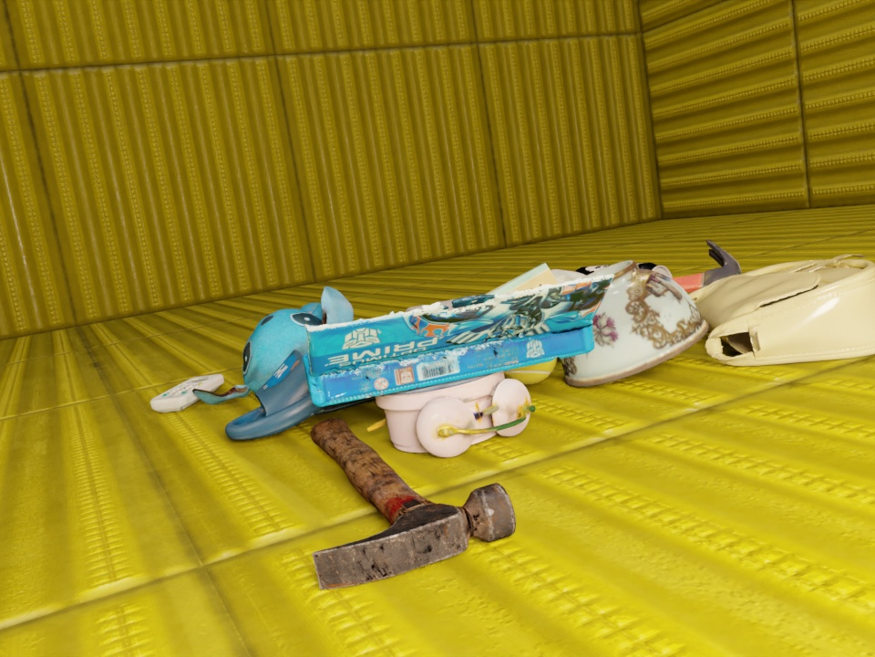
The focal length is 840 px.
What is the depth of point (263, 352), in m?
1.044
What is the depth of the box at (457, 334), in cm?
68.9
